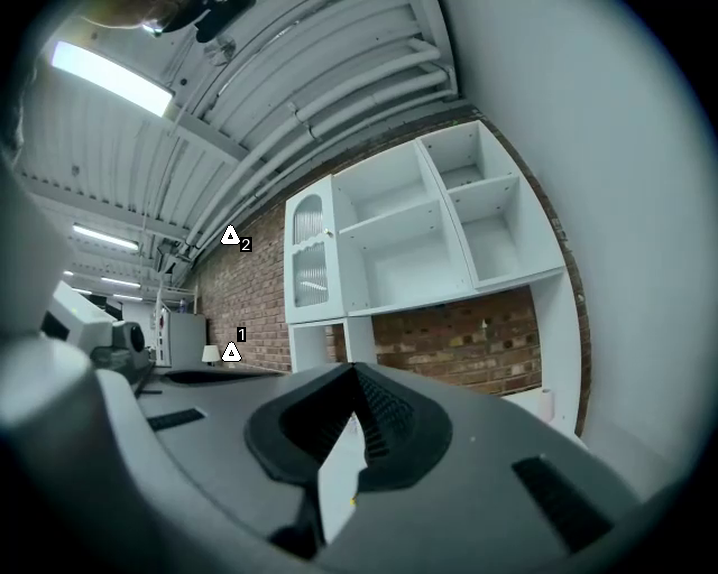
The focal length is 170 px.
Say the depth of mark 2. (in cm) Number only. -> 187.1
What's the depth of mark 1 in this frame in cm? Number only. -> 144.0
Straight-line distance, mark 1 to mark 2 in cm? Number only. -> 144.8
